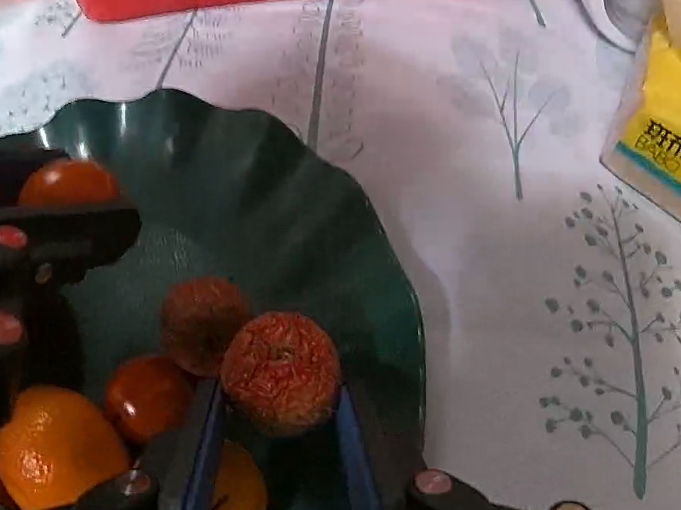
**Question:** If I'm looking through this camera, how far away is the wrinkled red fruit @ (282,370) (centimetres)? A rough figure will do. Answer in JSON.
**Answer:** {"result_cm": 11}

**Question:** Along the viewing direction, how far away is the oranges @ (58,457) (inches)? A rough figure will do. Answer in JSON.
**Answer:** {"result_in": 4}

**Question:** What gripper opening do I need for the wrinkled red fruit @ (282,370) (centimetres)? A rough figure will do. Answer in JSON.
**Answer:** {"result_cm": 3}

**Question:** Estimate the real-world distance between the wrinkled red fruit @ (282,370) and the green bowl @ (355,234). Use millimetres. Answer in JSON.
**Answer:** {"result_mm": 60}

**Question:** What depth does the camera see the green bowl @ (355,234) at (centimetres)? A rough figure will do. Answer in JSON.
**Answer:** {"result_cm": 15}

